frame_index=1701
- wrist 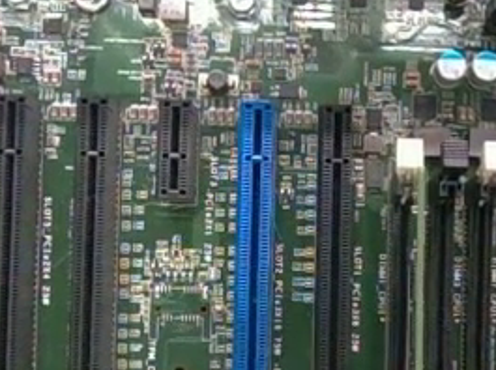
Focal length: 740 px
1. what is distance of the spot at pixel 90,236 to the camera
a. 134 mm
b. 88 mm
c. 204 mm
c
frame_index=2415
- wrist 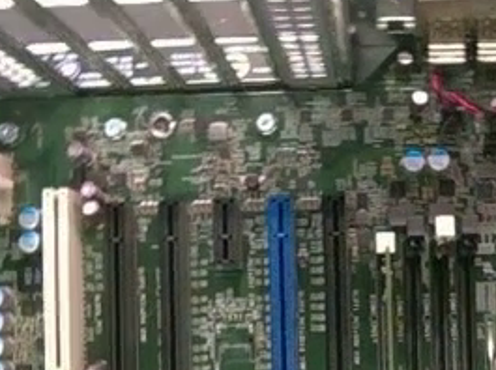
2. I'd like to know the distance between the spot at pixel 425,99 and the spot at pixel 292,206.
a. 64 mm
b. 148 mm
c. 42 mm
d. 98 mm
a
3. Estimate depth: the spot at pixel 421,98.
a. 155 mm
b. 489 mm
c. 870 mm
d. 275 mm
d
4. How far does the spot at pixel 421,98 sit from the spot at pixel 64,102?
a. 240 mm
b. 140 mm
b
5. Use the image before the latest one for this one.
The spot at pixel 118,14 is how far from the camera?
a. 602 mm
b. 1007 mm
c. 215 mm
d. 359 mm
c
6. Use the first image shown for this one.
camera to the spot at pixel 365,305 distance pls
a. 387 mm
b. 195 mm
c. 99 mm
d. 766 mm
b
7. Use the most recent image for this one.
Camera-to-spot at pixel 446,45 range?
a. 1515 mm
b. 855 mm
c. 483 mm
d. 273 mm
d
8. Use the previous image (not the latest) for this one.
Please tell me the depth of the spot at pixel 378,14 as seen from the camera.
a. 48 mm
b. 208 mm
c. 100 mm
b
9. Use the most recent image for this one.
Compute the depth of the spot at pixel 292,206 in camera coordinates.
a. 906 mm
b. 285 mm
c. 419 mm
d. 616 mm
b
